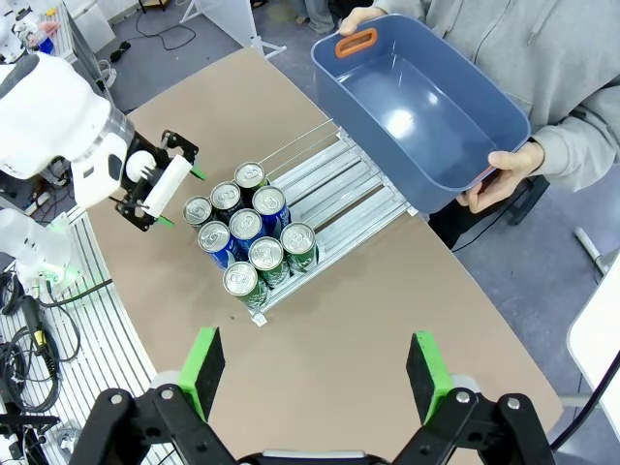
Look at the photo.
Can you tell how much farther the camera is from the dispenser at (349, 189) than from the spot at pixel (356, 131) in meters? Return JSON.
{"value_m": 0.21}
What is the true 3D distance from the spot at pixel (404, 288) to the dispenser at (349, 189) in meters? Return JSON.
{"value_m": 0.22}
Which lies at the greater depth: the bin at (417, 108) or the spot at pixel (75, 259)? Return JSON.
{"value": "spot at pixel (75, 259)"}
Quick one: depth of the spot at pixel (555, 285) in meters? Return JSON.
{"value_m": 1.47}
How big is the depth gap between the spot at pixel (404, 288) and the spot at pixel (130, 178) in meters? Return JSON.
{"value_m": 0.24}
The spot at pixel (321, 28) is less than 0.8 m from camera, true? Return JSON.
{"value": false}
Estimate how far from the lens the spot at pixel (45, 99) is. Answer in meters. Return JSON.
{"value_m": 0.26}
